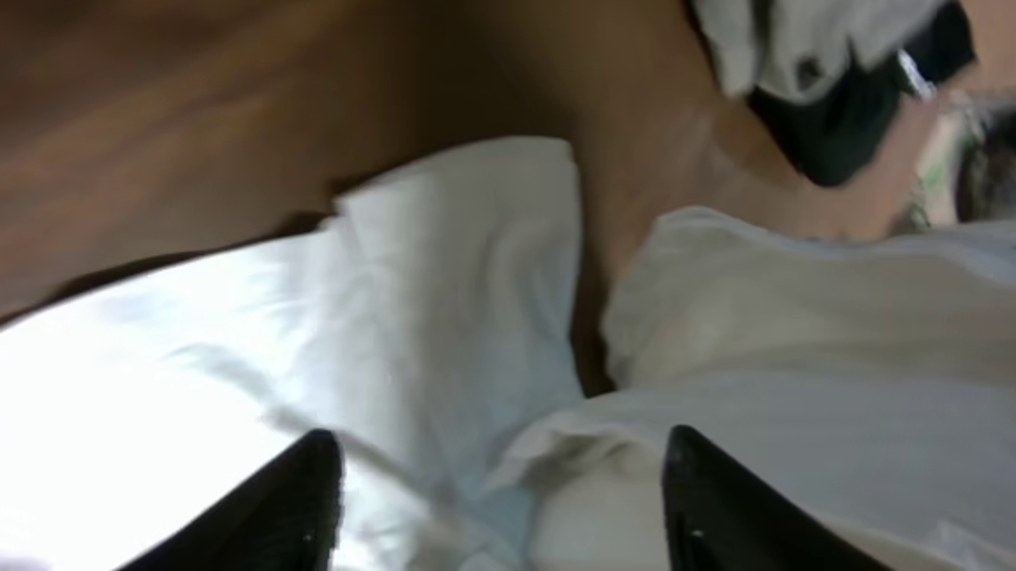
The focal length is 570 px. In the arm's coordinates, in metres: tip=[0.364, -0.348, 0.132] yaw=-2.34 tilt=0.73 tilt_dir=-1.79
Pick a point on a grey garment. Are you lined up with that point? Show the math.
Grey garment: at (809, 0)
Spot straight below the gripper: (254, 316)
Error right in the image ≈ 0.285 m
Error up in the image ≈ 0.154 m
Image right, in the arm's axes = (cos(yaw), sin(yaw)) = (cos(-2.34), sin(-2.34)) = (-0.696, -0.718)
Image up, in the arm's axes = (-sin(yaw), cos(yaw)) = (0.718, -0.696)
Move = error right × image right + error up × image up = 0.285 × (-0.696, -0.718) + 0.154 × (0.718, -0.696) = (-0.088, -0.312) m
Target = tip + move = (0.364, -0.348) + (-0.088, -0.312) = (0.276, -0.660) m
Length of the move = √((-0.088)² + (-0.312)²) = 0.324 m
Lined up (within 0.02 m)? 0.324 ≥ 0.02, so no
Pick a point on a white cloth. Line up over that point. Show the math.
White cloth: at (374, 330)
Spot straight below the gripper: (254, 316)
Error right in the image ≈ 0.047 m
Error up in the image ≈ -0.011 m
Image right, in the arm's axes = (cos(yaw), sin(yaw)) = (cos(-2.34), sin(-2.34)) = (-0.696, -0.718)
Image up, in the arm's axes = (-sin(yaw), cos(yaw)) = (0.718, -0.696)
Move = error right × image right + error up × image up = 0.047 × (-0.696, -0.718) + (-0.011) × (0.718, -0.696) = (-0.041, -0.026) m
Target = tip + move = (0.364, -0.348) + (-0.041, -0.026) = (0.323, -0.374) m
Length of the move = √((-0.041)² + (-0.026)²) = 0.049 m
Lined up before moving (within 0.02 m)? 0.049 ≥ 0.02, so no
